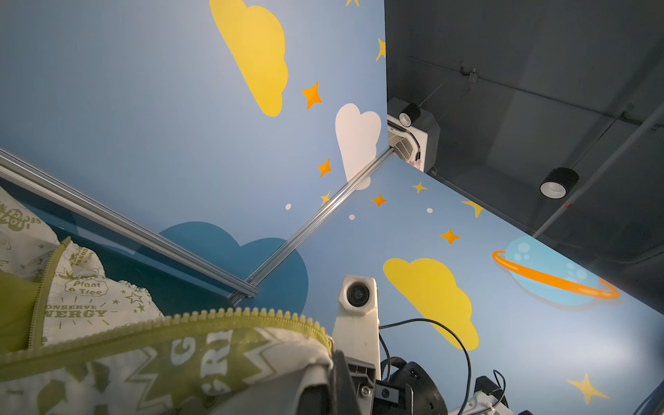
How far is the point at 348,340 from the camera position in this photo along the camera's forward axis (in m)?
0.199

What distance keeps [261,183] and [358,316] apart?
0.599 m

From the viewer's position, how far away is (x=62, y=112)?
0.385 meters

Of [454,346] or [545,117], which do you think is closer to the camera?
[454,346]

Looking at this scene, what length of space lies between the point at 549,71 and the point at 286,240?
2.486 m

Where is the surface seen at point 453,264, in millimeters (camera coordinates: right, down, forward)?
(436, 109, 799)

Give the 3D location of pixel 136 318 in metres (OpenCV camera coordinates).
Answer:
(-0.313, 0.134, 0.381)

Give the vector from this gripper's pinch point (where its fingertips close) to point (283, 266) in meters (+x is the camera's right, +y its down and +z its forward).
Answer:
(-0.177, 0.089, 0.858)

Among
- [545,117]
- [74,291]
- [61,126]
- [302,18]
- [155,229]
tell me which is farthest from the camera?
[545,117]

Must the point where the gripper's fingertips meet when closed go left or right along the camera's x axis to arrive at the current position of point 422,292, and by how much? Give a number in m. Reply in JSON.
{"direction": "right", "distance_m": 0.323}

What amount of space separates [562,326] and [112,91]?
1180mm

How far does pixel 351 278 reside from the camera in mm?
219

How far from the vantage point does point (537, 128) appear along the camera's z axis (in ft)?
7.226

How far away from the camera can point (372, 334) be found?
0.199m

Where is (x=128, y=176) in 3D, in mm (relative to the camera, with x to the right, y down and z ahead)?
(-419, -107, 492)

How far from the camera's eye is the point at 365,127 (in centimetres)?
87.1

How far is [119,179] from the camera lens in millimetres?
485

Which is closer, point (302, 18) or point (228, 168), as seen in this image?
point (302, 18)

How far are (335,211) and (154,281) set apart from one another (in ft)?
2.140

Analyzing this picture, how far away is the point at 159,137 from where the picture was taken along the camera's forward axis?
1.598 feet

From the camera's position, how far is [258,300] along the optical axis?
91.6cm

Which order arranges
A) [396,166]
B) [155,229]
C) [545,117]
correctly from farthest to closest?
1. [545,117]
2. [396,166]
3. [155,229]

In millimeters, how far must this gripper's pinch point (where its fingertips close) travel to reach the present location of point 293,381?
16

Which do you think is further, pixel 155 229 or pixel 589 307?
pixel 589 307

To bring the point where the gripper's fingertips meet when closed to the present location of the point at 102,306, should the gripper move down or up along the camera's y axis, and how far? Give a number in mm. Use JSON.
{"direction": "down", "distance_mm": 52}

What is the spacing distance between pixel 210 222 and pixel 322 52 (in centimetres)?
53.5

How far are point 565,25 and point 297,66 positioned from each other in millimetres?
2278
